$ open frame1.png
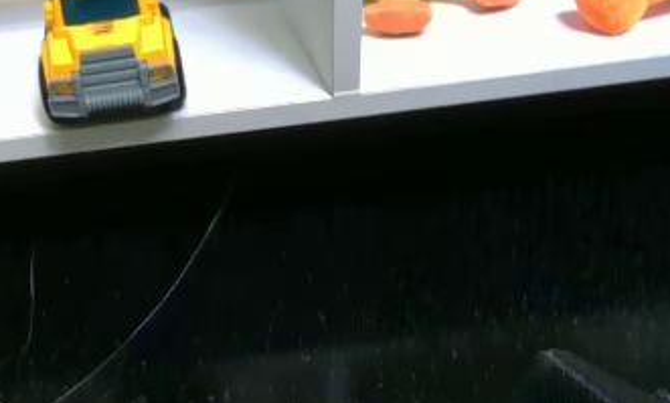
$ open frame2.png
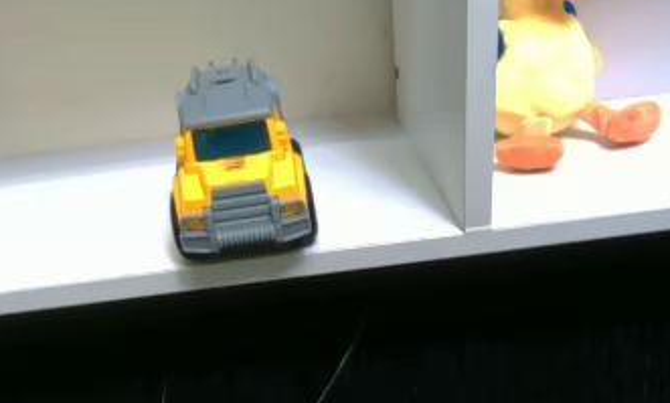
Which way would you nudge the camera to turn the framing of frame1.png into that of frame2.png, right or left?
left

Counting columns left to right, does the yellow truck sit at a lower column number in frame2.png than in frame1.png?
no

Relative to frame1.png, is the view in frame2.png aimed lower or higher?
higher

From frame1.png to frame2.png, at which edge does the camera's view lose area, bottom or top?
bottom

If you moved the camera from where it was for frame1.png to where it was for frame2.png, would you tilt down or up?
up

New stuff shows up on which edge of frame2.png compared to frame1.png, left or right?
left

